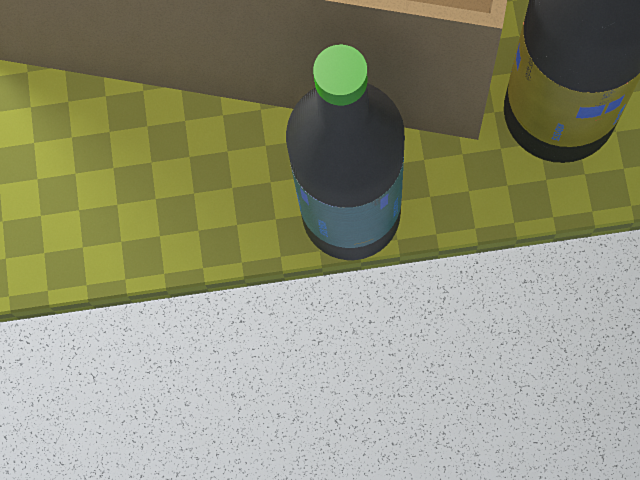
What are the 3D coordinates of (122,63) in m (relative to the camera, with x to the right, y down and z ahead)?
(-0.151, -0.135, 1.064)

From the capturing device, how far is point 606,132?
1.028 m

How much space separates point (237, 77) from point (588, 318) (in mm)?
1065

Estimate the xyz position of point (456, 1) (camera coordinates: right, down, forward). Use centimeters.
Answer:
(10.8, -18.9, 110.4)

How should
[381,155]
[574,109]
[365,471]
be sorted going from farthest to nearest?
[365,471] > [574,109] > [381,155]

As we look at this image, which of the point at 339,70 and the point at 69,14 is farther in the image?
the point at 69,14

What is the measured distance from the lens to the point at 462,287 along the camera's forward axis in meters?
2.003

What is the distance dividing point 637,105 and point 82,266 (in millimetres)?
446

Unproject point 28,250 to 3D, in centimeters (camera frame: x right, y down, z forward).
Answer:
(-22.4, 0.8, 107.2)

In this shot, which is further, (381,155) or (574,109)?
(574,109)

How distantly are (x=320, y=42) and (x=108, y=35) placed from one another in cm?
16.8

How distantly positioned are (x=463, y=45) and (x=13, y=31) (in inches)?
13.85

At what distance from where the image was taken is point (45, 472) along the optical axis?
1963 millimetres

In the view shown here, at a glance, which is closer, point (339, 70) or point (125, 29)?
point (339, 70)

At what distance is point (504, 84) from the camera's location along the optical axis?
1088 mm

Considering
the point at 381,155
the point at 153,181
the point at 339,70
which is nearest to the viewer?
the point at 339,70

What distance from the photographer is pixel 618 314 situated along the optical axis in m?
1.984

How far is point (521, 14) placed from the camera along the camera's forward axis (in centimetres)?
110.2

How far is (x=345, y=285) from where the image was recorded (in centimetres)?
201.1

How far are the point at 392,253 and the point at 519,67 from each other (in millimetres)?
179

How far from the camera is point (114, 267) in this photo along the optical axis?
1.065 meters

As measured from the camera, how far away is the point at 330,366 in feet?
6.506

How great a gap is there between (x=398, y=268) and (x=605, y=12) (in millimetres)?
1202
